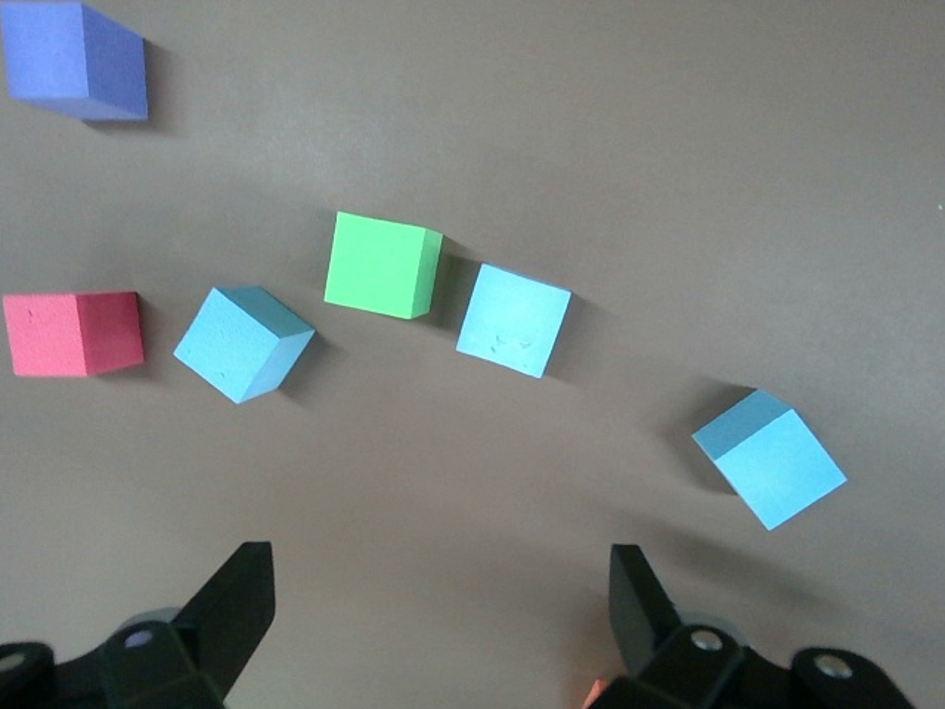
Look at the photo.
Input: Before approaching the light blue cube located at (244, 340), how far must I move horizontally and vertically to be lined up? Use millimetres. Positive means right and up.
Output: (-152, 56)
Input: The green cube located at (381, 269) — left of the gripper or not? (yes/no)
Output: Yes.
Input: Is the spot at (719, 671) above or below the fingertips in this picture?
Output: Below.
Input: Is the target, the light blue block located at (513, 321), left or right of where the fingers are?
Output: right
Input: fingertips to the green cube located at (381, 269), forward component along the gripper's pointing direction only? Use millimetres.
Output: 221
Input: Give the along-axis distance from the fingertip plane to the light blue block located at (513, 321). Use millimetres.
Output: 216
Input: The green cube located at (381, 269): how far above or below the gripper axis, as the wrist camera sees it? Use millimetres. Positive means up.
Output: 103
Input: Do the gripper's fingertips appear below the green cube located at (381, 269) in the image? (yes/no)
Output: Yes.
